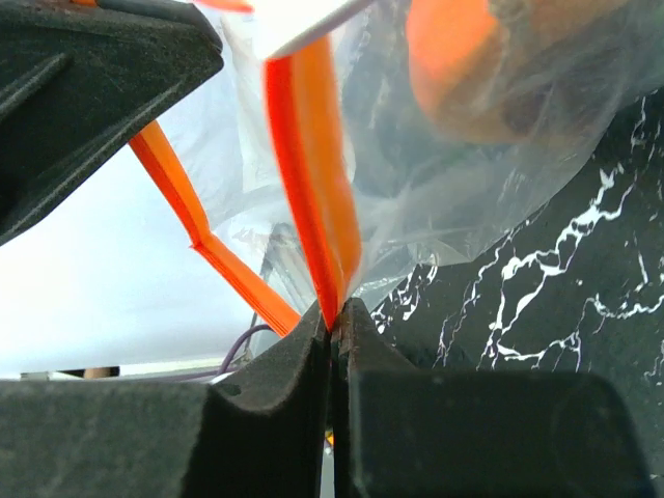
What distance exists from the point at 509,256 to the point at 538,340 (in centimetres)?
6.7

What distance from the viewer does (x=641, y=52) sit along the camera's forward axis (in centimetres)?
25.1

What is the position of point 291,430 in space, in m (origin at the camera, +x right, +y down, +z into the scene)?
(-0.006, 0.026, 0.064)

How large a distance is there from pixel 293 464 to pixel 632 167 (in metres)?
0.291

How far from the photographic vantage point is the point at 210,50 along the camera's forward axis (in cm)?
11.9

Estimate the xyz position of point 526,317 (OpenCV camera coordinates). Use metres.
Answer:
(0.146, 0.052, 0.328)

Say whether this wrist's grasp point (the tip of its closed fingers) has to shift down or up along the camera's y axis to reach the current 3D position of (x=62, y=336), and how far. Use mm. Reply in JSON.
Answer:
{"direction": "down", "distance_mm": 110}

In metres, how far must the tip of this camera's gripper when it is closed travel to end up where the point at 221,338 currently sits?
0.708

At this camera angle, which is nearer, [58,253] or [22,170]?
[22,170]

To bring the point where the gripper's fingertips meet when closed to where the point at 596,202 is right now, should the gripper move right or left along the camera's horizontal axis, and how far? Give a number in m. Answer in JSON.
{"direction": "right", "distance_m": 0.174}

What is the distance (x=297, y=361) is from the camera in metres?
0.089

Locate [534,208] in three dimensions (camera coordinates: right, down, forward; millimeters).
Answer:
(150, -30, 324)

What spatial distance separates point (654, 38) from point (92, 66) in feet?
0.954

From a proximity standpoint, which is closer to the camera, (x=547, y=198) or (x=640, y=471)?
(x=640, y=471)

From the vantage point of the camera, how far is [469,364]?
1.226 feet

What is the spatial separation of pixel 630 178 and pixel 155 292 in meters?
0.638

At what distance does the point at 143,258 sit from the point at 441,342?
45.7 cm

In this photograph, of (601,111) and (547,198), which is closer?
(601,111)

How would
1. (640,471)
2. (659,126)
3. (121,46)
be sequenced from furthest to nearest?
(659,126)
(121,46)
(640,471)

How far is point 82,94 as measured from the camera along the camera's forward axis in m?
0.117

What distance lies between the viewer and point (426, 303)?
1.387 feet

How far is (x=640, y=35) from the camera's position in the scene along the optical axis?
24.9 centimetres

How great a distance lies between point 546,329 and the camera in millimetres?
313

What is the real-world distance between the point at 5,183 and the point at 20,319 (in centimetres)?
62.5

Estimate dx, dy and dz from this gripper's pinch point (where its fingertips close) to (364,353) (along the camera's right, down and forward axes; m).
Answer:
(0.006, 0.003, -0.057)

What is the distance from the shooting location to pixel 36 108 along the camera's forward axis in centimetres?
11.6

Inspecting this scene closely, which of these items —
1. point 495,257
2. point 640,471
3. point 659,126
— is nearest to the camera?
point 640,471
